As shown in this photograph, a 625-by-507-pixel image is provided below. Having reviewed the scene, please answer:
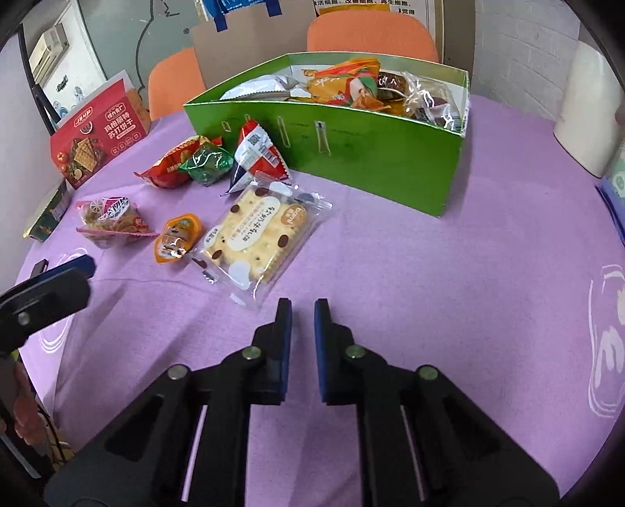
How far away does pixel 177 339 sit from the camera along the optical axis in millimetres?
133

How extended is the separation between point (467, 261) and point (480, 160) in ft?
0.423

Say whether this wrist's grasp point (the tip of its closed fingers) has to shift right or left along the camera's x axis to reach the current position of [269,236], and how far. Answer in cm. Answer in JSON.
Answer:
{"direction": "left", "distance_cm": 2.1}

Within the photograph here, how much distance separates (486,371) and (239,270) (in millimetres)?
158

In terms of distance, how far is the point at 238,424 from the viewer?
0.155ft

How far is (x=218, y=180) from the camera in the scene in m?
0.221

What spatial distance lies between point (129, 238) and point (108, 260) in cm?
4.7

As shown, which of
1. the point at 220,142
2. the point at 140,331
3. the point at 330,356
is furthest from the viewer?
the point at 220,142

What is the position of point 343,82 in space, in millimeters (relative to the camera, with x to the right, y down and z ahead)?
(34, -133, 160)

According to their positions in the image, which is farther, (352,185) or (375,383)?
(352,185)

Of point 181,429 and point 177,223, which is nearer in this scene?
point 181,429

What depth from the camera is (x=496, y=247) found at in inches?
4.98

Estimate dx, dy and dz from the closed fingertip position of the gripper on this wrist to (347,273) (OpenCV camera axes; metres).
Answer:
(0.026, -0.020, 0.011)

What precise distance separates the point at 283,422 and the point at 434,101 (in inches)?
8.27

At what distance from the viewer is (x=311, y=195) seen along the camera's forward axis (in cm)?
17.9

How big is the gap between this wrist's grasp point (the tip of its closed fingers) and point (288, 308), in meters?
0.018

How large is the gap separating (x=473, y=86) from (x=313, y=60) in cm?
83.0

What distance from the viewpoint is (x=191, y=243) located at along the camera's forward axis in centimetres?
16.8

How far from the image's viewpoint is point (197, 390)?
6.4cm

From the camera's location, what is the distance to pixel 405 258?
13.8cm

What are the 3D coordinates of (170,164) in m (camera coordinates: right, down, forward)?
(-0.126, -0.078, 0.197)

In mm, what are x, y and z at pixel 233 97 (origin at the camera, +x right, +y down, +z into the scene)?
(-67, -146, 197)

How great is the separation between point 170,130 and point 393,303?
1.458 feet

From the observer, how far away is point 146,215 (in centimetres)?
21.5

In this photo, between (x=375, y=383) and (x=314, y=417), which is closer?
(x=375, y=383)

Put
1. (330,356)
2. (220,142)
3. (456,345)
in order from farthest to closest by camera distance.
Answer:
(220,142)
(456,345)
(330,356)

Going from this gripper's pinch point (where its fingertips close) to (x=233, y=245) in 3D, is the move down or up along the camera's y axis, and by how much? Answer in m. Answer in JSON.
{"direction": "up", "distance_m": 0.037}
